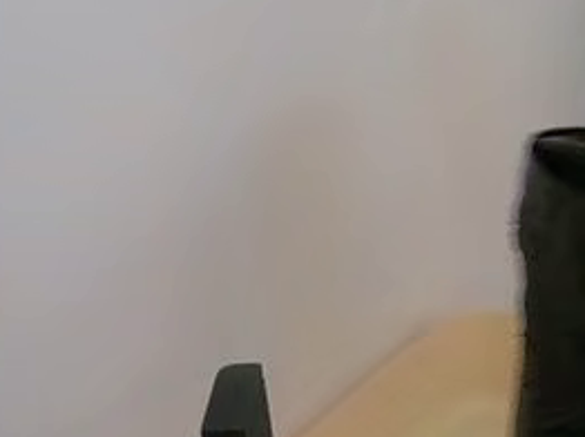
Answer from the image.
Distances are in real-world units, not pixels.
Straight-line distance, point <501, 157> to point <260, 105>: 11.5 inches.
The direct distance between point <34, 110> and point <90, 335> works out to 3.5 inches.
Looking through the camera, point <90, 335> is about 13.6 inches away.
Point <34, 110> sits 12.2 inches from the camera.
